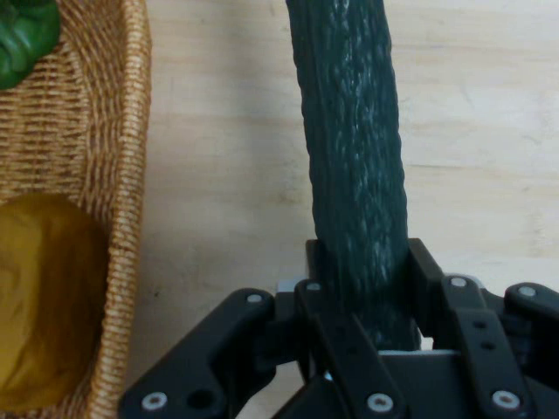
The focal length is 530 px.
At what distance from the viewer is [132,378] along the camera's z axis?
0.264 m

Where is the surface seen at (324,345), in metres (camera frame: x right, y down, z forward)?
(0.009, 0.029, 0.114)

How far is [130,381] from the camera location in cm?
26.3

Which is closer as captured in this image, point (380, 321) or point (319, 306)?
point (319, 306)

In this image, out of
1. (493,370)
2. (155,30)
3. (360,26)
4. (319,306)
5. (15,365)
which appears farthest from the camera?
(155,30)

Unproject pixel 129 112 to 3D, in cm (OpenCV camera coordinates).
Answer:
(-6.0, -3.9, 21.1)

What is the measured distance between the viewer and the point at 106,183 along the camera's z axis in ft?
0.888

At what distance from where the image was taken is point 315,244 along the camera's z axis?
0.182m

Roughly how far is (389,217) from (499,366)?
0.248ft

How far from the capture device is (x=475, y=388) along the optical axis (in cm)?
9.7

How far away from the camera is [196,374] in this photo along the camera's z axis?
111 millimetres

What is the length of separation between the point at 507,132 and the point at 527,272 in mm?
79

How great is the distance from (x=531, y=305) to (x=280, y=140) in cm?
17.7

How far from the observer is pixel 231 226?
28.1 cm

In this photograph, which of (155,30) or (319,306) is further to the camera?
(155,30)

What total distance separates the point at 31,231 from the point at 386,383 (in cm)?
17.7

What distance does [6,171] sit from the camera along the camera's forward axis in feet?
0.909

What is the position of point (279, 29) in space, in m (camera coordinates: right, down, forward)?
(0.000, -0.104, 0.307)

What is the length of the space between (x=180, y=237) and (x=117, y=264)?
0.268ft

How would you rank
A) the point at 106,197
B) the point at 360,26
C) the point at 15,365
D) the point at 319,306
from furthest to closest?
the point at 106,197, the point at 15,365, the point at 360,26, the point at 319,306

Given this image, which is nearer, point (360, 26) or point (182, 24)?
point (360, 26)

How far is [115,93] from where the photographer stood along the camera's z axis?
0.280 m

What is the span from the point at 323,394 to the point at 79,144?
0.723 ft
